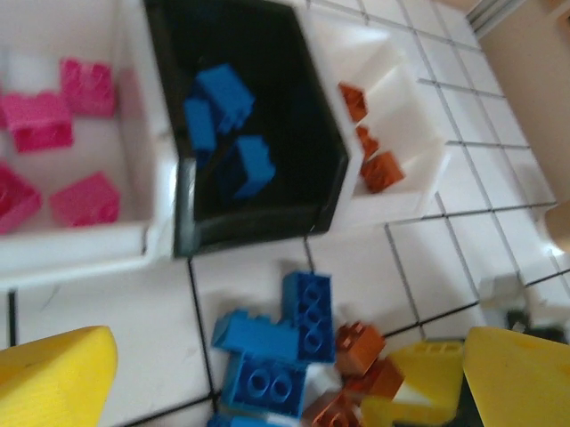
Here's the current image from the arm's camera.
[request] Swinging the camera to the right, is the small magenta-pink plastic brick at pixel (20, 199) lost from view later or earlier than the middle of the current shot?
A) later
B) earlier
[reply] B
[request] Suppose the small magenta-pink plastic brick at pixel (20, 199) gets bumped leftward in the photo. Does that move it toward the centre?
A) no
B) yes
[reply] A
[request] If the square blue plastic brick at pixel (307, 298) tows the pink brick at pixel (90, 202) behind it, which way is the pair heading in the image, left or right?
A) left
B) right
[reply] B
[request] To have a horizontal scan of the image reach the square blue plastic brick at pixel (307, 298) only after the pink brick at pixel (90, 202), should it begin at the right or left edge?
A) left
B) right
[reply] A
